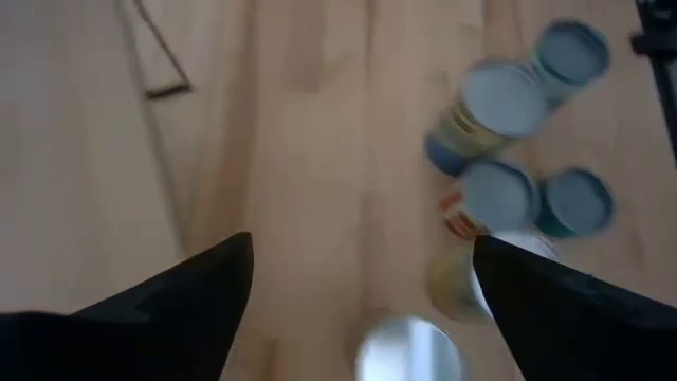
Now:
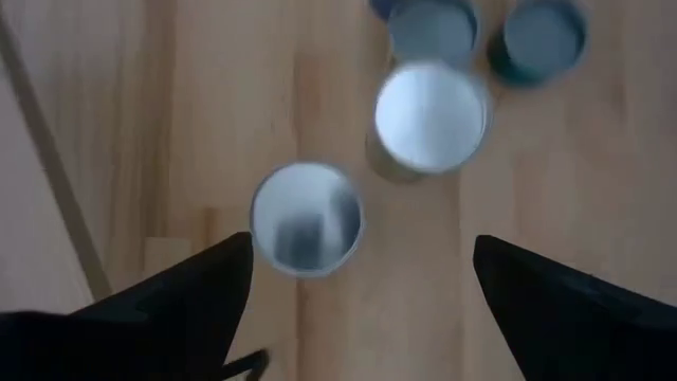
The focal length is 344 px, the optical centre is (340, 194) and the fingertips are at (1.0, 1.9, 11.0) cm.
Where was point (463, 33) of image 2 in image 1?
[523, 198]
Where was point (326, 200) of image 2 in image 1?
[428, 351]
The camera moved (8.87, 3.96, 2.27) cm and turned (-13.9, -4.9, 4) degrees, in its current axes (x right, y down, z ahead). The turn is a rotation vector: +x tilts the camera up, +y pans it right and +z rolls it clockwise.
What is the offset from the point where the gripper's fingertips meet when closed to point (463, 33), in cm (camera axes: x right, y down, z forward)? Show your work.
Match in image 1: (523, 198)
Lens distortion: small
With the camera's turn undone = (523, 198) rotated by (13.9, 4.9, -4) degrees = (566, 96)
Disparity in x = 566 − 463 = 103 px
Pixels from centre = 566 − 340 = 226 px
Depth = (focal length × move right − pixels from centre × move ahead) ÷ disparity = (344 × 8.87 − 226 × 2.27) ÷ 103 = (3051.28 − 513.02) ÷ 103 = 2538.26 ÷ 103 = 24.6 cm
Right of the camera ≈ 8.9 cm
Down from the camera ≈ -11.7 cm
Offset = (right, down, depth) − fingertips = (8.9, -11.7, 24.6) − (1.0, 1.9, 11.0) = (7.9, -13.6, 13.6) cm
Would closing now pinch that exact spot? no
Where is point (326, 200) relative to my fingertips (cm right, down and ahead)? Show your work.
Match in image 1: (428, 351)
Lens distortion: small
With the camera's turn undone = (428, 351) rotated by (13.9, 4.9, -4) degrees = (460, 254)
Disparity in x = 460 − 326 = 134 px
Pixels from centre = 460 − 340 = 120 px
Depth = (focal length × move right − pixels from centre × move ahead) ÷ disparity = (344 × 8.87 − 120 × 2.27) ÷ 134 = (3051.28 − 272.4) ÷ 134 = 2778.88 ÷ 134 = 20.7 cm
Right of the camera = (x − centre x) × depth ÷ focal length = (326 − 340) × 20.7 ÷ 344 = -0.8 cm
Down from the camera = (y − centre y) × depth ÷ focal length = (200 − 194) × 20.7 ÷ 344 = 0.4 cm
Offset = (right, down, depth) − fingertips = (-0.8, 0.4, 20.7) − (1.0, 1.9, 11.0) = (-1.8, -1.5, 9.7) cm
Would closing now pinch that exact spot? no
